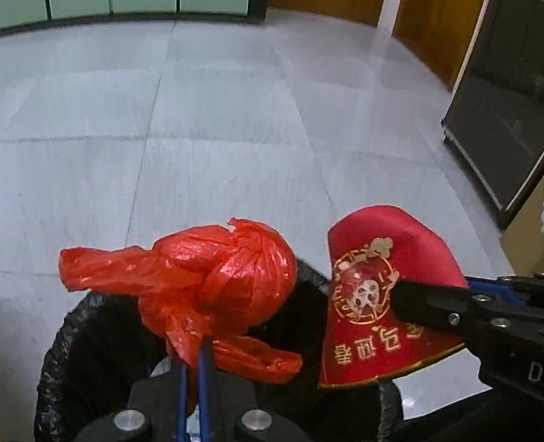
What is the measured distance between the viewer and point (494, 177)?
3.612ft

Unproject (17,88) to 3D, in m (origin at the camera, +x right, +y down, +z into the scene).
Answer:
(-0.975, -0.568, 1.169)

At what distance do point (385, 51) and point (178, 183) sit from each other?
175.2 cm

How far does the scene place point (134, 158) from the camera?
958mm

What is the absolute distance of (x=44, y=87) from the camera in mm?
1181

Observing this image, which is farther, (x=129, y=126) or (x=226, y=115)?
(x=226, y=115)

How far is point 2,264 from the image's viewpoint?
25.72 inches

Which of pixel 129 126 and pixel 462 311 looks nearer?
pixel 462 311

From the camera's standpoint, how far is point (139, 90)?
1.219 meters

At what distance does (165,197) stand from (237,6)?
4.817 feet

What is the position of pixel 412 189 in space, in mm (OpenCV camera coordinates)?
(441, -102, 1103)

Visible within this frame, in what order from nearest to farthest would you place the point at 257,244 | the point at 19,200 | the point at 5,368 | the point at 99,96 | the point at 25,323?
the point at 257,244, the point at 5,368, the point at 25,323, the point at 19,200, the point at 99,96

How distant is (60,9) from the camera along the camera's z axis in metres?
1.599

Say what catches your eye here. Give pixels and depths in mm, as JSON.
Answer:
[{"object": "floor tiles", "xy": [220, 103], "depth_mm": 1228}]

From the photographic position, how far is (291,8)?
235.4 cm

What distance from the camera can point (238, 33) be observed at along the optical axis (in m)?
1.781

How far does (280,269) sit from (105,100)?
123.9 cm

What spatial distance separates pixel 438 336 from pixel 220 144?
98.3 centimetres
